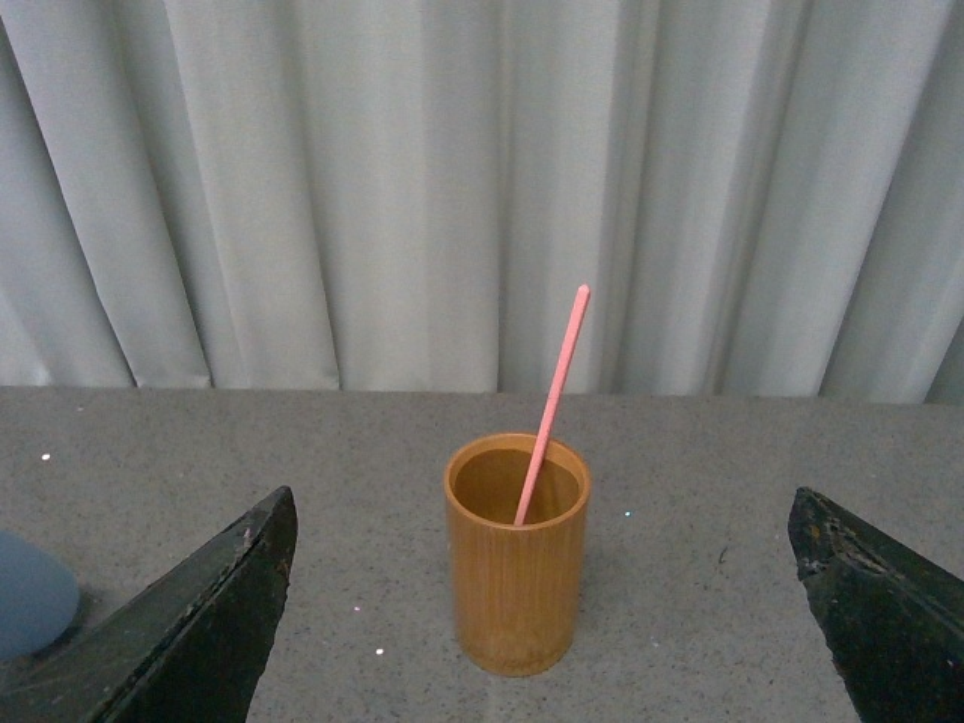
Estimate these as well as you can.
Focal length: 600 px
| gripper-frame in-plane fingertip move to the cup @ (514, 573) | Right 0.009 m, down 0.186 m. |
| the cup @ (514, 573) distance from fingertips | 0.238 m. |
